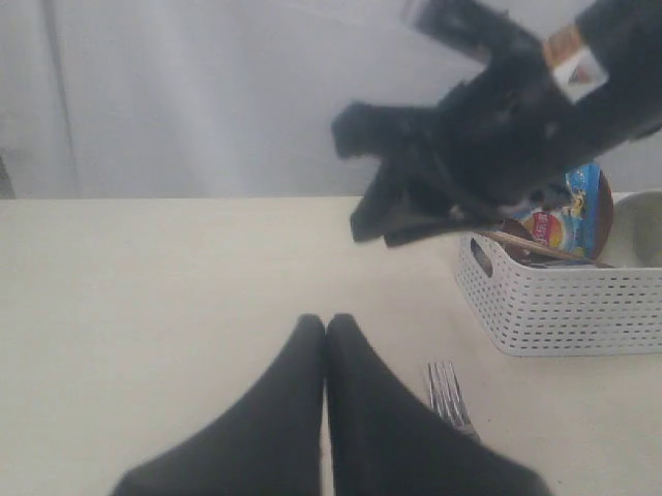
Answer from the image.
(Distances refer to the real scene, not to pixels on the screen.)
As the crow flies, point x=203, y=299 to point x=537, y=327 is 30 centimetres.
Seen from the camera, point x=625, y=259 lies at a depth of 52 centimetres.
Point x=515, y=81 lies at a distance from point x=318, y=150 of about 58 centimetres.
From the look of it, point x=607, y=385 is 41 centimetres from the camera.
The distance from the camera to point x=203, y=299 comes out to 49 centimetres.
